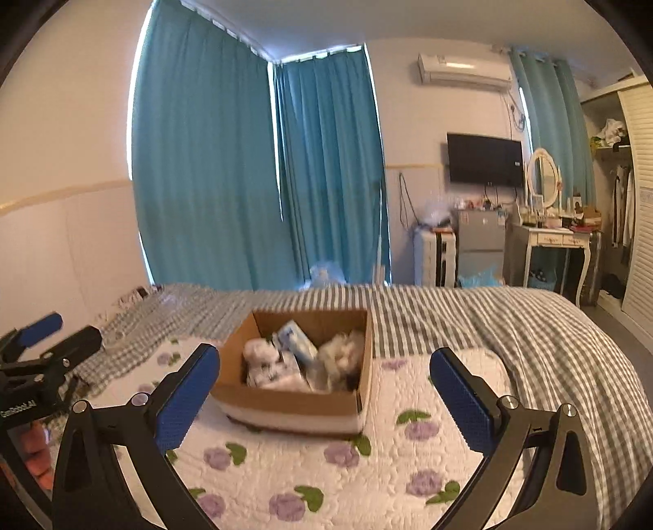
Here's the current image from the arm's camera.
Input: Report the depth value at the spot at (355, 250).
Output: About 7.6ft.
Input: Compared with the box at (286, 401), is the spot at (531, 240) farther from the camera? Write 1 for yes and 0 for no.
Output: 1
Input: distance between the box at (286, 401) and the spot at (227, 171)?
Output: About 5.1ft.
Input: How far off is the spot at (358, 325) from whoever took this picture?
Output: About 1.4ft.
Input: Compare the depth of the spot at (227, 171) and the spot at (269, 242). Which is farther?
Output: The spot at (269, 242).
